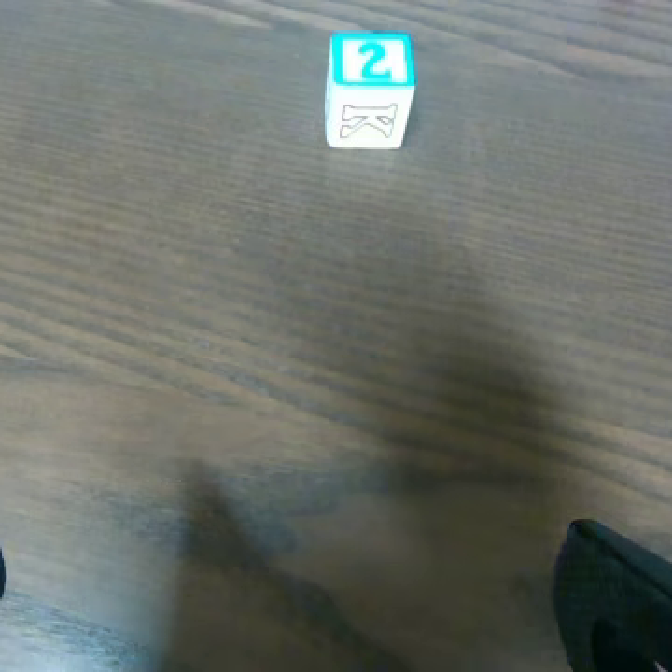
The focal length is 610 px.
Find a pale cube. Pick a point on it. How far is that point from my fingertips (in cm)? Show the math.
Where the fingertips would meet: at (267, 551), depth ≈ 9.5 cm
Pale cube: at (370, 58), depth ≈ 21.8 cm
Forward = object depth - fingertip depth = 21.8 - 9.5 = 12.3 cm
Right of the fingertips ≈ 3.6 cm
Down from the fingertips ≈ -13.4 cm
Distance = √(forward² + right² + down²) = √(12.3² + 3.6² + (-13.4)²) = 18.5 cm
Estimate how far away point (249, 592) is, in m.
0.16
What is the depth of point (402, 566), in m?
0.17
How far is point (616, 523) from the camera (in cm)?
17.2
